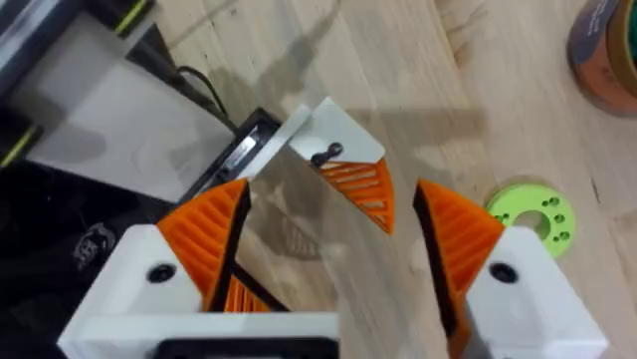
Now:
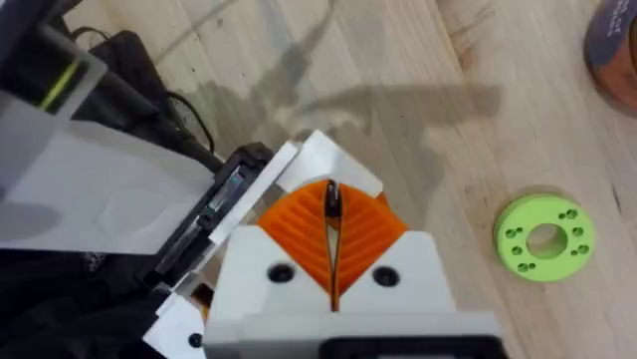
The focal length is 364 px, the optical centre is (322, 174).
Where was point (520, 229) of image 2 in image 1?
[506, 215]
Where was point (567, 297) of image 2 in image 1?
hidden
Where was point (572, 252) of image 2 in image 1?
[554, 238]
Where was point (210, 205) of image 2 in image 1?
[229, 160]
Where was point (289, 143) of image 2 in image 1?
[303, 106]
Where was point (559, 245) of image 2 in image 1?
[543, 232]
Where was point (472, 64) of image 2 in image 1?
[466, 60]
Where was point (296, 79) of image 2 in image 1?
[302, 68]
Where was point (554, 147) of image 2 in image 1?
[540, 139]
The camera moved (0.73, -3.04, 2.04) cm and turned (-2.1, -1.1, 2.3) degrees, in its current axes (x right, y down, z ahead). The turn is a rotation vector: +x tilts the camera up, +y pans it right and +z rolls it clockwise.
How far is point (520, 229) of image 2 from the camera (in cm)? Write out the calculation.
Match in image 1: (506, 215)
Lens distortion: small
Corrected for the turn = (506, 215) rotated by (2.1, 1.1, -2.3) degrees = (516, 194)
Shift in y = 194 - 229 = -35 px
Pixels from centre = 194 - 174 = 20 px
Depth = (focal length * move down - pixels from centre * move ahead) / shift = (364 * (-3.04) - 20 * 2.04) / (-35) = (-1106.56 - 40.8) / (-35) = -1147.36 / (-35) = 32.8 cm
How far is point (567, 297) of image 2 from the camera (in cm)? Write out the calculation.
Match in image 1: hidden, so can't triangulate
Depth: about 35.3 cm
